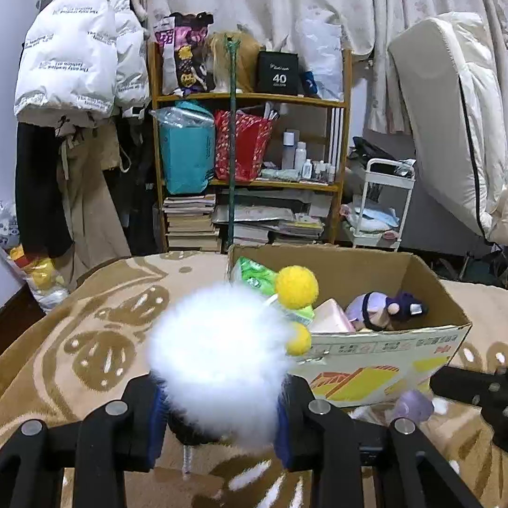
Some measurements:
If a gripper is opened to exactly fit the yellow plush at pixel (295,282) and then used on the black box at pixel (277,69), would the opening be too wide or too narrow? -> too narrow
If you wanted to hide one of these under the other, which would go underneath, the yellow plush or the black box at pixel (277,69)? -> the yellow plush
